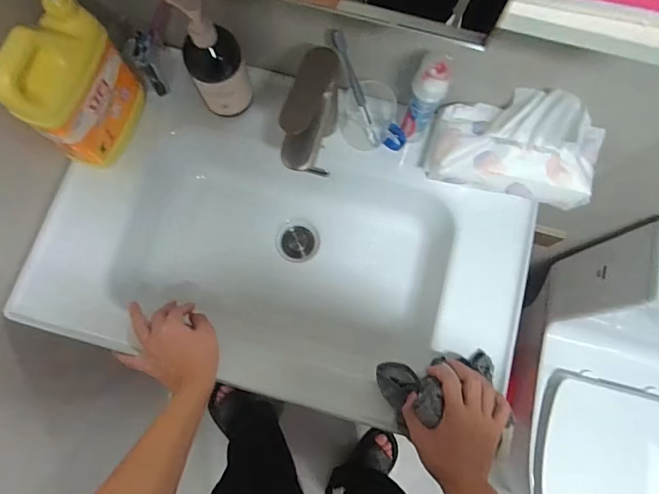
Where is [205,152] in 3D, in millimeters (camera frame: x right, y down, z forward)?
(-208, -158, 716)

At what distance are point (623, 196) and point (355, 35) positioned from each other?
68.2 cm

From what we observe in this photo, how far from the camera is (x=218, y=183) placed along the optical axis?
0.74m

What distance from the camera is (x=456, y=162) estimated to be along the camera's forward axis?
582 mm

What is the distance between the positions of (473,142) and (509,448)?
3.490 ft

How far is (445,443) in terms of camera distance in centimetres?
50.0

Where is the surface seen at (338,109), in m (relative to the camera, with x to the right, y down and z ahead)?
(0.013, -0.205, 0.639)

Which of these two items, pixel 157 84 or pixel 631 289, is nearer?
pixel 157 84

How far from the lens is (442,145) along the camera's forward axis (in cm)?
59.3

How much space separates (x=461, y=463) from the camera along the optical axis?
19.27 inches

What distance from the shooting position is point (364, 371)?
69.6 cm

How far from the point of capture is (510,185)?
58.4cm

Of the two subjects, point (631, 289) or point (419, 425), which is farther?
point (631, 289)

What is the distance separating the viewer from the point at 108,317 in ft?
2.13

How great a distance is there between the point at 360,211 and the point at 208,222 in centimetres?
26.6

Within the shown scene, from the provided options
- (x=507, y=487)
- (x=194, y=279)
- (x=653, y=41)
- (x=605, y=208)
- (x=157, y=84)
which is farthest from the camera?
(x=507, y=487)

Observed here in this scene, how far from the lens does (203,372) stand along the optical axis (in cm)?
53.6

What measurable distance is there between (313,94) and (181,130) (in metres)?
0.29

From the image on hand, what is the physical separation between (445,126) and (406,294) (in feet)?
0.92

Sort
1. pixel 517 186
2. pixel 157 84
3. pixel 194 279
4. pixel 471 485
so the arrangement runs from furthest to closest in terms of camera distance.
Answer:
1. pixel 194 279
2. pixel 157 84
3. pixel 517 186
4. pixel 471 485

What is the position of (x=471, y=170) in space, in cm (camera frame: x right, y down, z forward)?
(19.5, -10.5, 59.0)

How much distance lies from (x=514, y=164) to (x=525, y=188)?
1.48 inches

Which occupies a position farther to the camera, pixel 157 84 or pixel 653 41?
pixel 157 84
